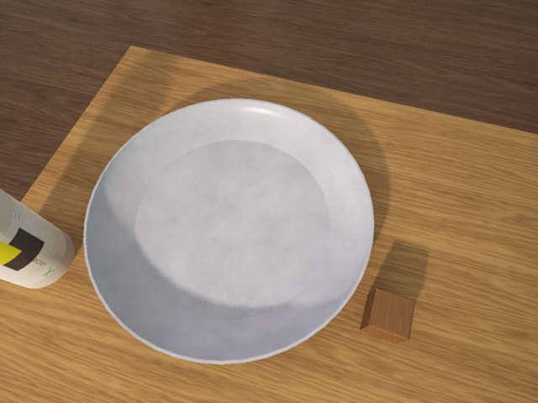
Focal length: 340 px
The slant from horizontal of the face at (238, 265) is 0°.
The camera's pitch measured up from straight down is 27°.
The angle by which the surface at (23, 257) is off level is 90°.
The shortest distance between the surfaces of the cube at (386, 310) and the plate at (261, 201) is 0.5in.
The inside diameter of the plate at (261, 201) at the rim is 10.1in.
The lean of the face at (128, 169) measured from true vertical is 51°.
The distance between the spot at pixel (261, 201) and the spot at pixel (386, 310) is 6.0in.
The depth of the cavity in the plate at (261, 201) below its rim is 1.1in.
